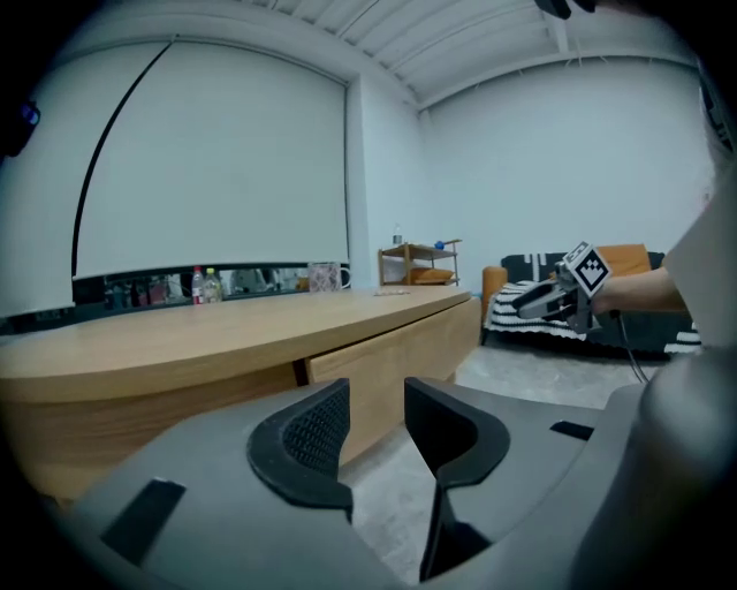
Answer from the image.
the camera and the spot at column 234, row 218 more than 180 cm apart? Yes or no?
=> no
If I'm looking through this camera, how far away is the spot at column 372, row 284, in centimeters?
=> 116.2 cm
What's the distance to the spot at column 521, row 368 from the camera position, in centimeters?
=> 69.7 cm
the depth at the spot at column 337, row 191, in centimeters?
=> 118.3 cm
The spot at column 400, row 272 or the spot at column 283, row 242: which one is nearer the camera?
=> the spot at column 283, row 242
